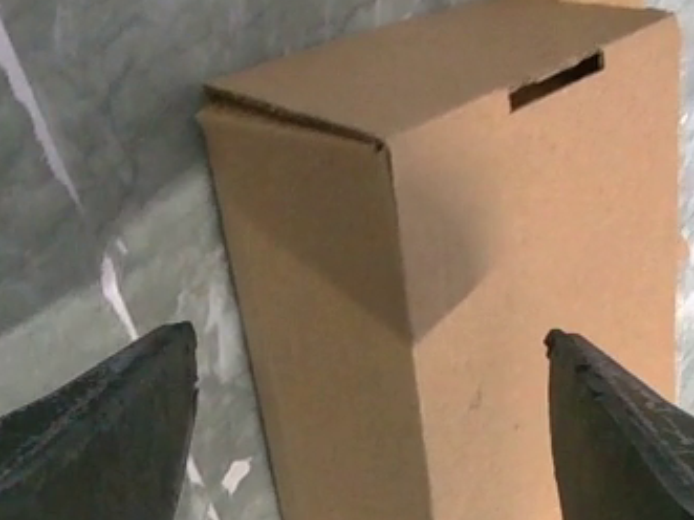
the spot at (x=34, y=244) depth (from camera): 161mm
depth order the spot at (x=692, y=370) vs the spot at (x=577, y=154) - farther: the spot at (x=692, y=370)
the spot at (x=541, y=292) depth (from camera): 180mm
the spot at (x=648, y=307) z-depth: 211mm
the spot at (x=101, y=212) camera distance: 168mm
